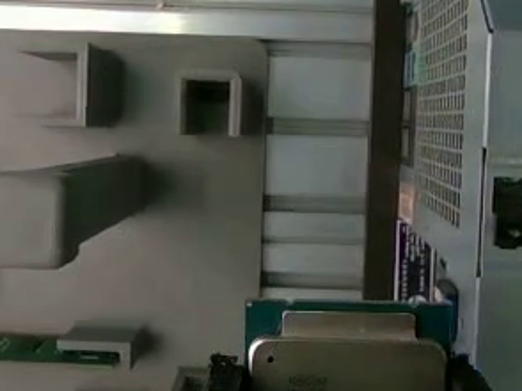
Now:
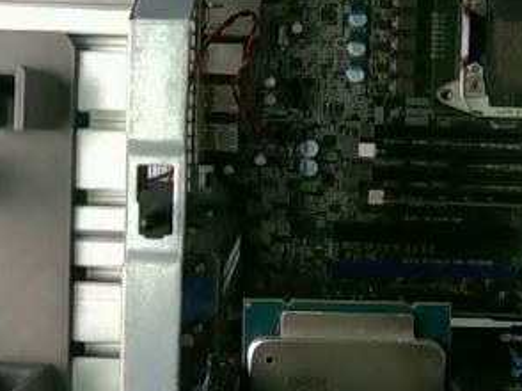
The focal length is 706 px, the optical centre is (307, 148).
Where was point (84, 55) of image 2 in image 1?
[273, 61]
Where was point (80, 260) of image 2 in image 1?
[269, 266]
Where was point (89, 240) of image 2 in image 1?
[277, 247]
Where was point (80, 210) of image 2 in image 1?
[269, 216]
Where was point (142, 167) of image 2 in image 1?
[499, 179]
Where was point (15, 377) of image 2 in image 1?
hidden
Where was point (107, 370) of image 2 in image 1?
hidden
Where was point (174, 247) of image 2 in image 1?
out of view
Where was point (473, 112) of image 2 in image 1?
out of view
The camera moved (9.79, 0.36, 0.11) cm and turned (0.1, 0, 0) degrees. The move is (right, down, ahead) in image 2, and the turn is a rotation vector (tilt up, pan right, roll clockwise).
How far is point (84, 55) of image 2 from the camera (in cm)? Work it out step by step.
In image 1: (273, 61)
Lens distortion: small
Without the rotation = (273, 61) rotated by (-0.1, 0, 0) degrees = (273, 62)
Disparity in x = 273 - 84 = 189 px
Pixels from centre = 273 - 307 = -34 px
Depth = (focal length * move right - pixels from centre * move ahead) / disparity = (706 * 9.79 - (-34) * 0.11) / 189 = (6911.74 - (-3.74)) / 189 = 6915.48 / 189 = 36.6 cm
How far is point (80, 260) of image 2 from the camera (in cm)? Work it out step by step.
In image 1: (269, 266)
Lens distortion: small
Without the rotation = (269, 266) rotated by (-0.1, 0, 0) degrees = (269, 267)
Disparity in x = 269 - 80 = 189 px
Pixels from centre = 269 - 307 = -38 px
Depth = (focal length * move right - pixels from centre * move ahead) / disparity = (706 * 9.79 - (-38) * 0.11) / 189 = (6911.74 - (-4.18)) / 189 = 6915.92 / 189 = 36.6 cm
